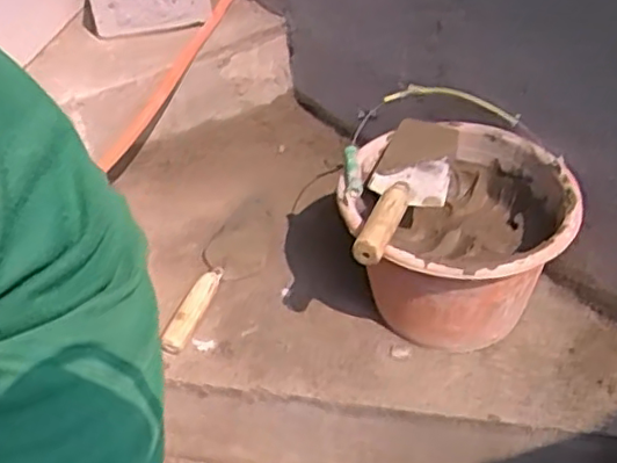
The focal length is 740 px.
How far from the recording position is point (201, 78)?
1239 mm

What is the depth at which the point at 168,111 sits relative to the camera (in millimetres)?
1245

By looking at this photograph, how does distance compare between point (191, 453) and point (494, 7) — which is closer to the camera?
point (494, 7)

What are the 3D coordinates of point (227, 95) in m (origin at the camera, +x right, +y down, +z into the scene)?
(-0.140, -0.236, 1.283)

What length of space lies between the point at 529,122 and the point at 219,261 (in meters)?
0.47

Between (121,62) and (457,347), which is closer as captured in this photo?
(457,347)

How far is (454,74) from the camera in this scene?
1.01m

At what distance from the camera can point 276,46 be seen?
1269 millimetres

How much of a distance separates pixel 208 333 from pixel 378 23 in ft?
1.62

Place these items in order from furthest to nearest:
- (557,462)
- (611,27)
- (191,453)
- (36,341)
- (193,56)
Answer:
(193,56)
(191,453)
(557,462)
(611,27)
(36,341)

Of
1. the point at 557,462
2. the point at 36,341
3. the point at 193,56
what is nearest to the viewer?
the point at 36,341

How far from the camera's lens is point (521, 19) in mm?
872

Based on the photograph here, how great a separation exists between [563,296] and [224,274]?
0.46m

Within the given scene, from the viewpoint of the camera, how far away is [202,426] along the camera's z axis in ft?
3.23

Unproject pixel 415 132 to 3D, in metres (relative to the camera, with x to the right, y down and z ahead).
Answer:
(0.142, -0.131, 0.985)

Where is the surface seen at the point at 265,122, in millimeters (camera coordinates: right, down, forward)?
(-76, -192, 1299)

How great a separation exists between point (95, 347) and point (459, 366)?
2.353 ft

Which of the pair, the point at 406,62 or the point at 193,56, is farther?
the point at 193,56

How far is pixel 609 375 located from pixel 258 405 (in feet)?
1.40

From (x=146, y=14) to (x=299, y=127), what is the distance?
1.071ft

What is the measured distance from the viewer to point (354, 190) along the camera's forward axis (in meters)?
0.87

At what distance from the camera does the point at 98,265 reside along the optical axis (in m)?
0.26

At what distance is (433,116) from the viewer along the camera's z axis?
103.0 centimetres
